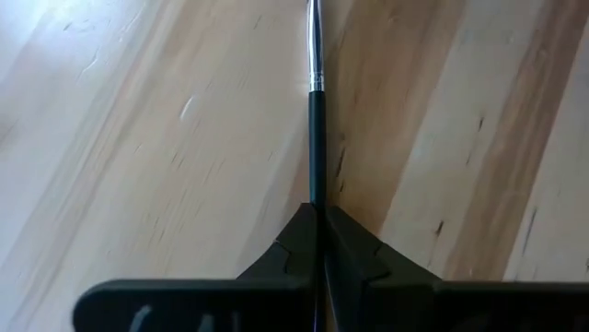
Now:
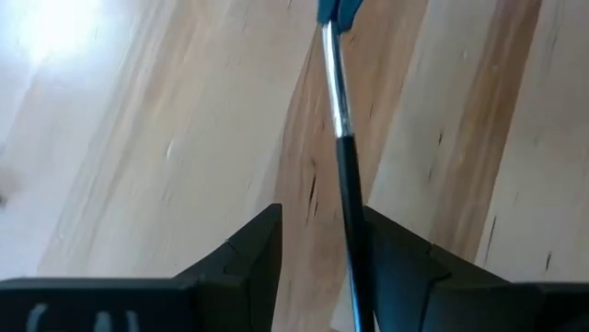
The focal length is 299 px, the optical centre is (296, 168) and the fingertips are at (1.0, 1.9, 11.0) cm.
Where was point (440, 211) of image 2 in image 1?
[476, 197]
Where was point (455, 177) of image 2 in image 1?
[494, 164]
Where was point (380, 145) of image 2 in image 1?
[416, 123]
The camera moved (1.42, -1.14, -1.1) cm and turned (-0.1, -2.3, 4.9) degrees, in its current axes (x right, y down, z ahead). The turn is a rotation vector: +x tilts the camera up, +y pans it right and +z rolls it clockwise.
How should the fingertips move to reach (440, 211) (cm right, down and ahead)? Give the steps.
Same point in image 1: (476, 197)
Lens distortion: small
Without the rotation = (476, 197) rotated by (0.1, 2.3, -4.9) degrees = (495, 181)
Parallax in x = 495 - 440 = 55 px
Pixels from centre = 495 - 296 = 199 px
Depth = (focal length * move right - pixels from centre * move ahead) / parallax = (299 * 1.42 - 199 * (-1.1)) / 55 = (424.58 - (-218.9)) / 55 = 643.48 / 55 = 11.7 cm
Right of the camera = (x - centre x) * depth / focal length = (440 - 296) * 11.7 / 299 = 5.6 cm
Down from the camera = (y - centre y) * depth / focal length = (211 - 168) * 11.7 / 299 = 1.7 cm
From the fingertips = (right, down, depth) - fingertips = (5.6, 1.7, 11.7) - (1.0, 1.9, 11.0) = (4.6, -0.2, 0.7) cm
Would closing now pinch that exact spot? maybe
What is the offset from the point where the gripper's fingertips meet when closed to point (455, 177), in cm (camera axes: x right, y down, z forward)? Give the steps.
Same point in image 1: (494, 164)
Lens distortion: small
Without the rotation = (494, 164) rotated by (0.1, 2.3, -4.9) degrees = (511, 145)
Parallax in x = 511 - 455 = 56 px
Pixels from centre = 511 - 296 = 215 px
Depth = (focal length * move right - pixels from centre * move ahead) / parallax = (299 * 1.42 - 215 * (-1.1)) / 56 = (424.58 - (-236.5)) / 56 = 661.08 / 56 = 11.8 cm
Right of the camera = (x - centre x) * depth / focal length = (455 - 296) * 11.8 / 299 = 6.3 cm
Down from the camera = (y - centre y) * depth / focal length = (177 - 168) * 11.8 / 299 = 0.4 cm
From the fingertips = (right, down, depth) - fingertips = (6.3, 0.4, 11.8) - (1.0, 1.9, 11.0) = (5.3, -1.5, 0.8) cm
Would closing now pinch that exact spot? no
